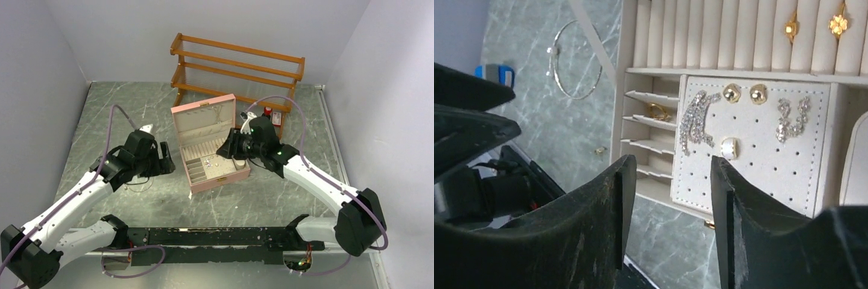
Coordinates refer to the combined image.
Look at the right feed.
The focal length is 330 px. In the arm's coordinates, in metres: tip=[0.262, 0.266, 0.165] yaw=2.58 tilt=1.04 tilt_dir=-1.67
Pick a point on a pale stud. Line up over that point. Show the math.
Pale stud: at (728, 148)
Spot straight below the gripper: (752, 151)
Gap right in the image ≈ -0.016 m
Gap up in the image ≈ 0.002 m
Image right, in the arm's axes = (cos(yaw), sin(yaw)) = (cos(2.58), sin(2.58)) = (-0.846, 0.533)
Image up, in the arm's axes = (-sin(yaw), cos(yaw)) = (-0.533, -0.846)
Move = gap right × image right + gap up × image up = -0.016 × (-0.846, 0.533) + 0.002 × (-0.533, -0.846) = (0.012, -0.010) m
Goal = tip + move = (0.262, 0.266) + (0.012, -0.010) = (0.274, 0.256) m
Distance to move = √(0.012² + (-0.010)²) = 0.016 m
Lined up before moving (within 0.02 m)? 0.016 < 0.02, so yes
